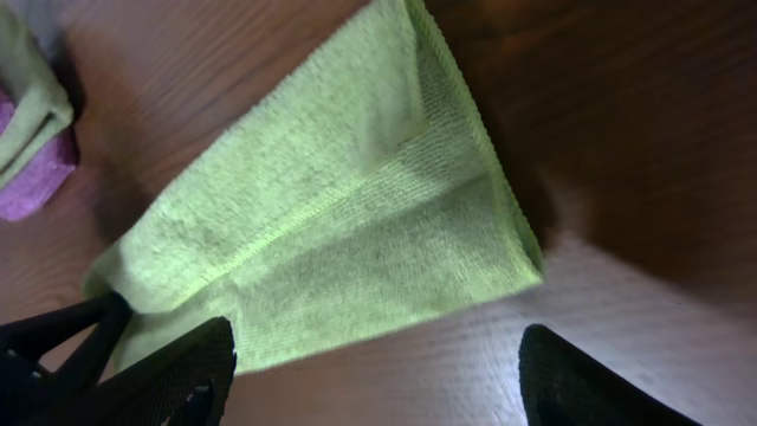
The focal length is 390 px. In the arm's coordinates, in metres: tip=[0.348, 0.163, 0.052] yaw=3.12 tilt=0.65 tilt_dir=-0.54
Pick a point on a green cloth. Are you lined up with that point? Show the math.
Green cloth: at (337, 228)
Where the gripper would land if it went straight down: (456, 293)
Error right in the image ≈ -0.056 m
Error up in the image ≈ 0.018 m
Image right, in the arm's axes = (cos(yaw), sin(yaw)) = (cos(3.12), sin(3.12)) = (-1.000, 0.022)
Image up, in the arm's axes = (-sin(yaw), cos(yaw)) = (-0.022, -1.000)
Move = error right × image right + error up × image up = -0.056 × (-1.000, 0.022) + 0.018 × (-0.022, -1.000) = (0.056, -0.019) m
Target = tip + move = (0.348, 0.163) + (0.056, -0.019) = (0.404, 0.144) m
Distance to move = √(0.056² + (-0.019)²) = 0.059 m
Lined up (within 0.02 m)? 0.059 ≥ 0.02, so no
